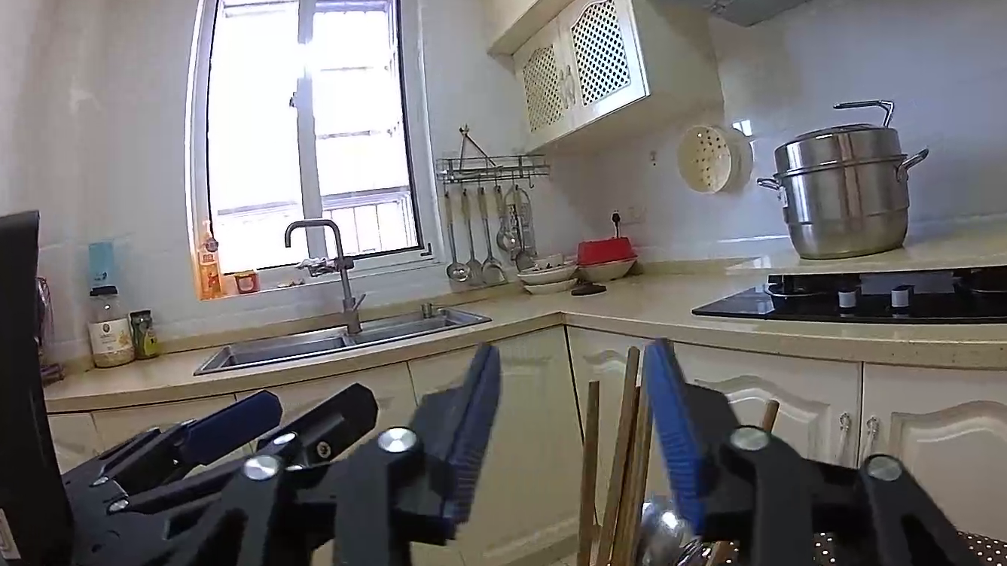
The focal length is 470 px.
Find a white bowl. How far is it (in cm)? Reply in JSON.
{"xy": [614, 269], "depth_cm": 169.8}
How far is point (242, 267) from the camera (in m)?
1.355
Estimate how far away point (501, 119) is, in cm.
180.1
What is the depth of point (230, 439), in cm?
14.5
